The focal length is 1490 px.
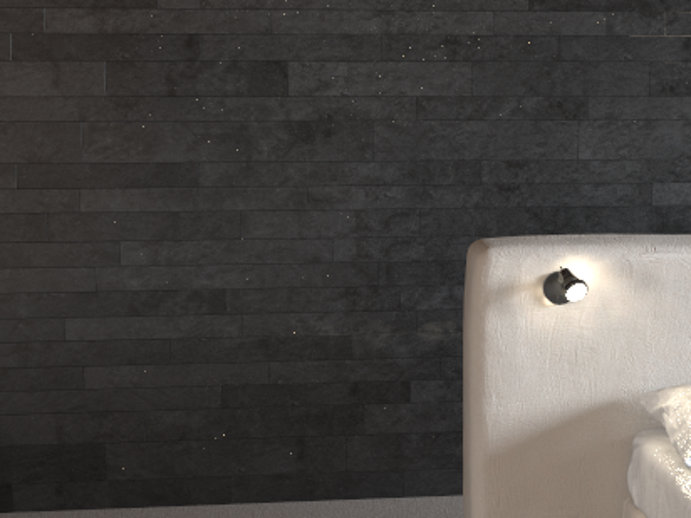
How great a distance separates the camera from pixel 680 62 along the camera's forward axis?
5.20 metres

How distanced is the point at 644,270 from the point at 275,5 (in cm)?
184

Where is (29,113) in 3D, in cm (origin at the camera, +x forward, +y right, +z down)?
(508, -105, -48)

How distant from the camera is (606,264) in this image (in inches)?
150

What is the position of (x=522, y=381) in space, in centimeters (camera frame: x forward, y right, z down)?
(382, 46, 32)

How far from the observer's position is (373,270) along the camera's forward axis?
523 centimetres

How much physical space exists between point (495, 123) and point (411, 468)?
127cm

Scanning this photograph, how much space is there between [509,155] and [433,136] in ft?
0.90

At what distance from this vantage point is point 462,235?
5233mm

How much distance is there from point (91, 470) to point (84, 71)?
1379mm

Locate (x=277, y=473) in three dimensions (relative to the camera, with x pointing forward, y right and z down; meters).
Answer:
(5.31, -0.24, 0.77)

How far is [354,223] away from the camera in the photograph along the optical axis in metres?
5.20

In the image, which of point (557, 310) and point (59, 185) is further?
point (59, 185)

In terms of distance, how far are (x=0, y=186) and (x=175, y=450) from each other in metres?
1.08

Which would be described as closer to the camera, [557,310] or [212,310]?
[557,310]

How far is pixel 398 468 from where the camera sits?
17.5 ft

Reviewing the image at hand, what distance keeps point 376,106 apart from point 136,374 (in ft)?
4.10

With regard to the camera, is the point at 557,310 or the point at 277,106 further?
the point at 277,106

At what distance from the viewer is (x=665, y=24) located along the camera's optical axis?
5.17m

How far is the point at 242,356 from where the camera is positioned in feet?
17.2

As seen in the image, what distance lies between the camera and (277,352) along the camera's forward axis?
5.25 meters
